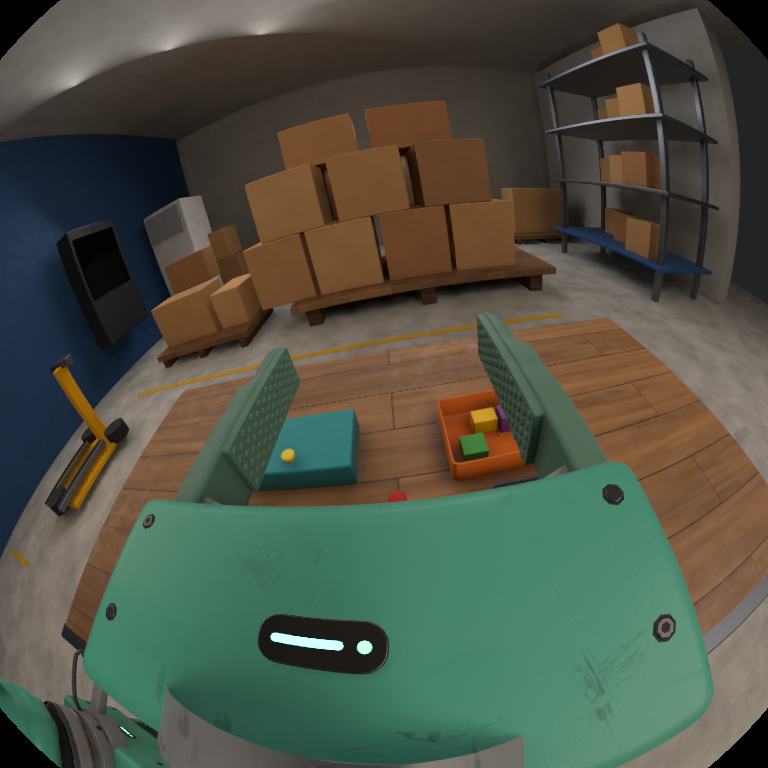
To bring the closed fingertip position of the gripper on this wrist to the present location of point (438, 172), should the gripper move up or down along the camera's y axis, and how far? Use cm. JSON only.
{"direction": "up", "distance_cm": 200.2}

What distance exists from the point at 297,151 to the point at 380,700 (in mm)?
3562

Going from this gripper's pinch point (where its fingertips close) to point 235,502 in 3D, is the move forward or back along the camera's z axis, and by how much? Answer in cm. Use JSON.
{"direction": "back", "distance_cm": 5.7}

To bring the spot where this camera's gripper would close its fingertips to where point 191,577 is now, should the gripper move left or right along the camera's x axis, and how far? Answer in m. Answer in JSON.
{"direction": "left", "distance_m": 0.034}

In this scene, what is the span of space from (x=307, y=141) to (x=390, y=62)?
4579mm

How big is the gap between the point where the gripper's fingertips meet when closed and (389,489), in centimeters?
38.7

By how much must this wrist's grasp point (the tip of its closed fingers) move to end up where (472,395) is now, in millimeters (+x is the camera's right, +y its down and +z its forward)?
(169, 40, 415)

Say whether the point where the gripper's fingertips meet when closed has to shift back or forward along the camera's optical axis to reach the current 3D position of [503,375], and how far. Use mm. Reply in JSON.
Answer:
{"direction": "back", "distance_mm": 46}

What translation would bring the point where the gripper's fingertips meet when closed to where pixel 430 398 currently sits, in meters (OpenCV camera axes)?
(0.101, 0.049, 0.505)

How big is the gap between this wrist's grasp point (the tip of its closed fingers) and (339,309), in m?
3.506

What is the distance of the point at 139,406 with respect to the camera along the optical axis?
2639 millimetres

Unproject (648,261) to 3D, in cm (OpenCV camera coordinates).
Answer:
(298.0, -138.0, 228.9)

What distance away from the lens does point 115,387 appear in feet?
10.950

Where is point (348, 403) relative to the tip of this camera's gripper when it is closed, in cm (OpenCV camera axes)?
(-8.0, 6.2, 54.4)

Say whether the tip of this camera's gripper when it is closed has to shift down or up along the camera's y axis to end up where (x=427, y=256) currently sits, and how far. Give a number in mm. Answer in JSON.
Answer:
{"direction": "up", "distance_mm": 1280}

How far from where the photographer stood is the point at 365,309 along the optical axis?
10.937 feet

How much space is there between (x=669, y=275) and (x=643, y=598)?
5.546m

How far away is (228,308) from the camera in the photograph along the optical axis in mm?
3139

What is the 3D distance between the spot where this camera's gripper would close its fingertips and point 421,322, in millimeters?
2735

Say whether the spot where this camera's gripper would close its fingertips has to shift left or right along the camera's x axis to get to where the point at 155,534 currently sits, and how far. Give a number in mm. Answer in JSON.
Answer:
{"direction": "left", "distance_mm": 49}
